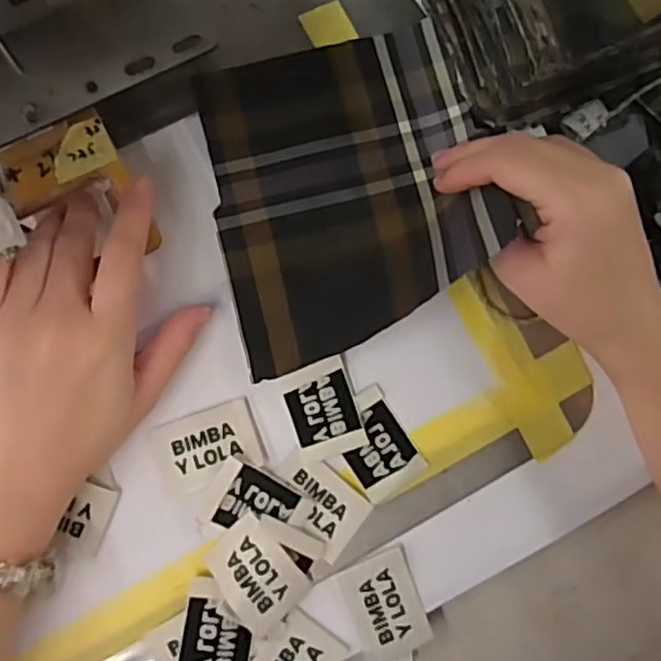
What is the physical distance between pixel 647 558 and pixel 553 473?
7.0 centimetres

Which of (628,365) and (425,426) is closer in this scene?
(628,365)

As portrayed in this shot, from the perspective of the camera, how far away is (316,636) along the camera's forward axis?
32.3 cm

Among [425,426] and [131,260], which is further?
[425,426]

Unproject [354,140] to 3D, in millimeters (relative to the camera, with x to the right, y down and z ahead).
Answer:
(13, -101, 332)

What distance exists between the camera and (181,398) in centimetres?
32.6

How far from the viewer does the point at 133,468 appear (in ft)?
1.058

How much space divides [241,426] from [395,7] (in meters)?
0.240

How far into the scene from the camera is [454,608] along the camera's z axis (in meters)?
0.351

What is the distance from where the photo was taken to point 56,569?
1.031ft

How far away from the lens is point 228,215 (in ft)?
1.082

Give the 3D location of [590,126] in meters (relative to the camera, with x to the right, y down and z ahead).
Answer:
(0.141, -0.111, 0.341)

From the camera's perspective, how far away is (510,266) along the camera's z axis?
0.962ft

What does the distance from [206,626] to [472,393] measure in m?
0.169

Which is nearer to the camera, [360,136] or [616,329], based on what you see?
[616,329]

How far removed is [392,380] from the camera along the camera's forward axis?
0.333 meters

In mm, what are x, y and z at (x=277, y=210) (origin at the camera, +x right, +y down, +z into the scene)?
(-28, -63, 333)

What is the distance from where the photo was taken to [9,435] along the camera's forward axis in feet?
0.898

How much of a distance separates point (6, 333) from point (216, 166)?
130 millimetres

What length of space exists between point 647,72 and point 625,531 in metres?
0.243

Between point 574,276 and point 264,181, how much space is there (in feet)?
0.523
